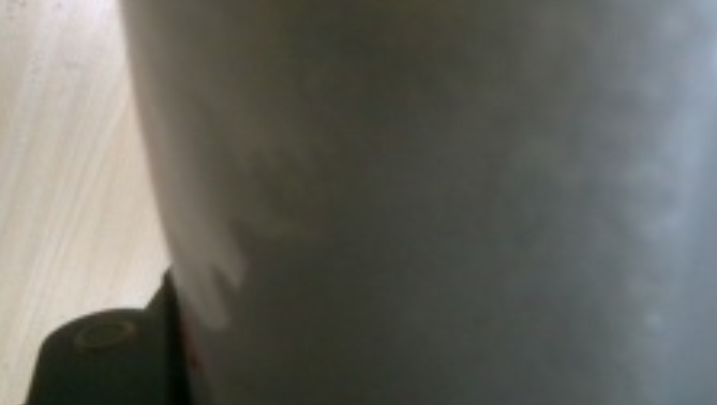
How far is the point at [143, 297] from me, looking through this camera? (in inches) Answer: 14.2 in
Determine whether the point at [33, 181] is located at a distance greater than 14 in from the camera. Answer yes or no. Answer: No
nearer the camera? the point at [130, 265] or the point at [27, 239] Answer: The point at [27, 239]
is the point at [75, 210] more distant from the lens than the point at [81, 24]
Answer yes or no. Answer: Yes
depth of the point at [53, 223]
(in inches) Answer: 10.1 in
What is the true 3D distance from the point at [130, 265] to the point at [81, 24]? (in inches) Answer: 5.3 in
